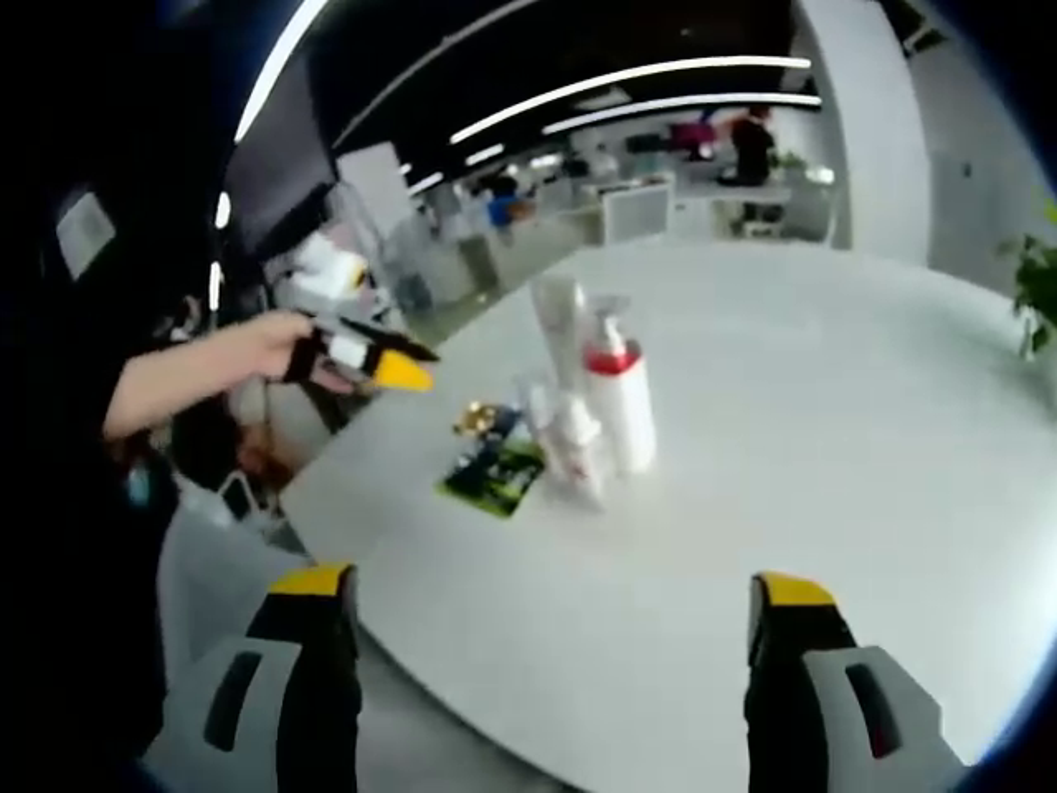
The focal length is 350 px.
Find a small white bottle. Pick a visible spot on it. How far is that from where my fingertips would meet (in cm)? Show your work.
Where the fingertips would meet: pixel (578, 556), depth ≈ 12.8 cm
Small white bottle: pixel (582, 446), depth ≈ 25.8 cm
Ahead = object depth − fingertip depth = 25.8 − 12.8 = 13.0 cm
Right of the fingertips ≈ 1.3 cm
Down from the fingertips ≈ -3.1 cm
Straight-line distance = √(ahead² + right² + down²) = √(13.0² + 1.3² + (-3.1)²) = 13.4 cm
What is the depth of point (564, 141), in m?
3.69
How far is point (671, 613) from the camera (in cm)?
21.0
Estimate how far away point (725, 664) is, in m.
0.17
